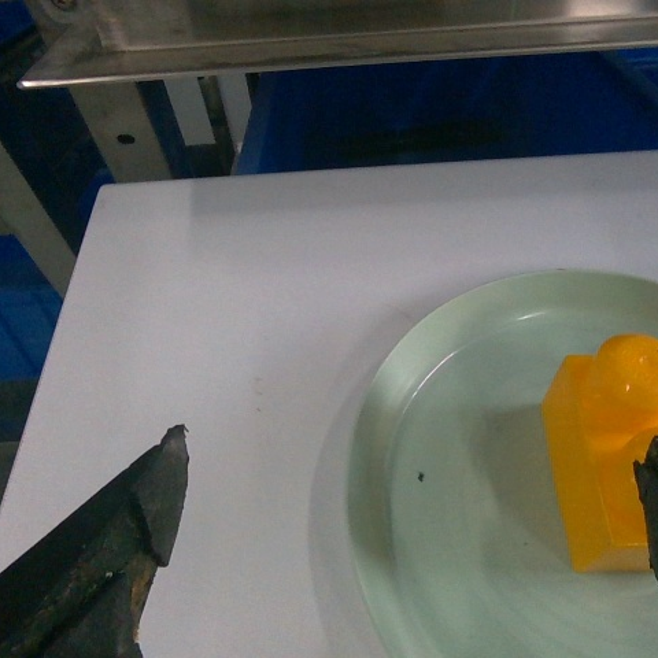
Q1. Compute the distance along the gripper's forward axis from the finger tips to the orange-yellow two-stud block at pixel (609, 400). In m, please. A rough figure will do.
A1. 0.05 m.

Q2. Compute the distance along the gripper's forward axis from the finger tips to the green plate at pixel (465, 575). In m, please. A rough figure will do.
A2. 0.04 m.

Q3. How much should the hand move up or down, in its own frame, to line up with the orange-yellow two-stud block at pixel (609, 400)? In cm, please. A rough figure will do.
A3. 3 cm down.

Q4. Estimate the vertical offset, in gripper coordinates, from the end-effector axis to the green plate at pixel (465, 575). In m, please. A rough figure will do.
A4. 0.09 m down.

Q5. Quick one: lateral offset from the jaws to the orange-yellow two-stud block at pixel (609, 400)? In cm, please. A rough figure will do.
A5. 6 cm right.

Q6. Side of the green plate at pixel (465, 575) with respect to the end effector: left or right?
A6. Right.

